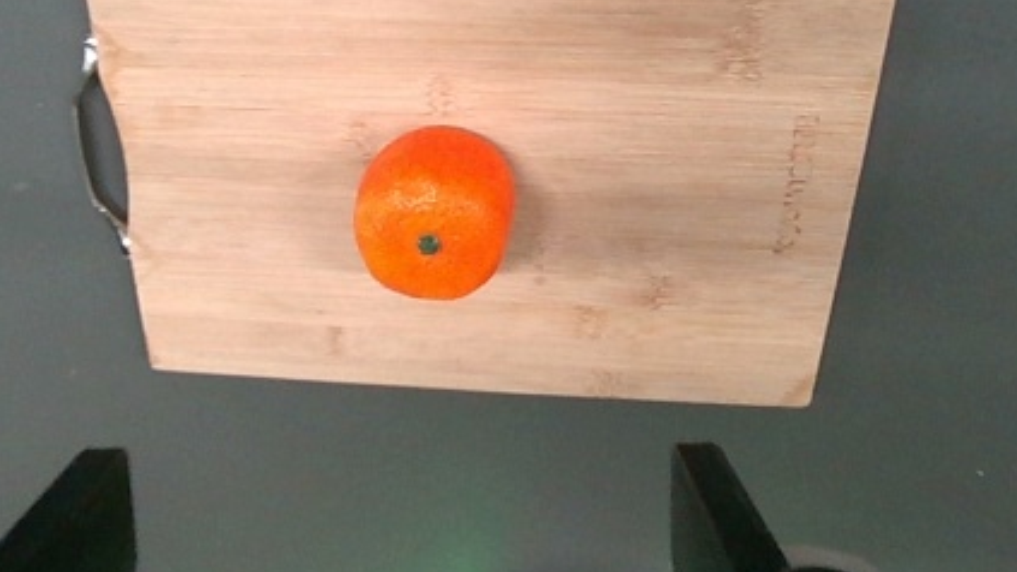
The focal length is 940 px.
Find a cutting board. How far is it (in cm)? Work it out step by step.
Position in the image: (667, 58)
Edge pixels: (121, 133), (861, 156)
Apparent size = sqrt((861 - 121)^2 + (156 - 133)^2) = 740 px
True size ≈ 32.6 cm
Distance = focal length * true size / apparent size = 940 * 32.6 / 740 = 41.4 cm
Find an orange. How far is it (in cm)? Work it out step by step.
Position in the image: (438, 191)
Edge pixels: (416, 296), (450, 129)
Apparent size = sqrt((450 - 416)^2 + (296 - 129)^2) = 170 px
True size ≈ 7.1 cm
Distance = focal length * true size / apparent size = 940 * 7.1 / 170 = 39.3 cm
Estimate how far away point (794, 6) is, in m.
0.37
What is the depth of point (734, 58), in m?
0.38
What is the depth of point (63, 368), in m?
0.49
